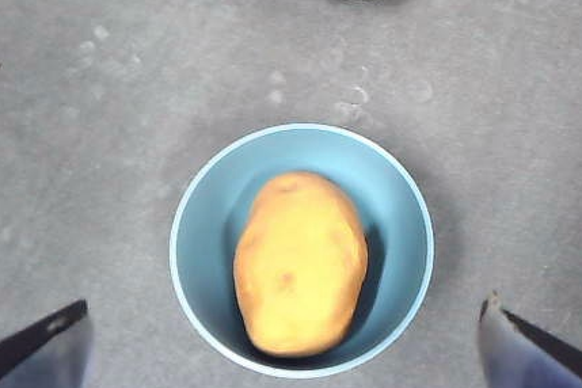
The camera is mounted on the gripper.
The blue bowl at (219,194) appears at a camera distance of 0.312m.
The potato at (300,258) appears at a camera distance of 0.275m.
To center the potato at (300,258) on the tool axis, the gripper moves 0.007m to the right and 0.052m down.
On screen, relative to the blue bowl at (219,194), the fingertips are lower.
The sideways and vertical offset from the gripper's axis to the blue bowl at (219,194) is 0.034m to the left and 0.038m down.
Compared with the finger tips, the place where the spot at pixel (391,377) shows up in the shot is lower.
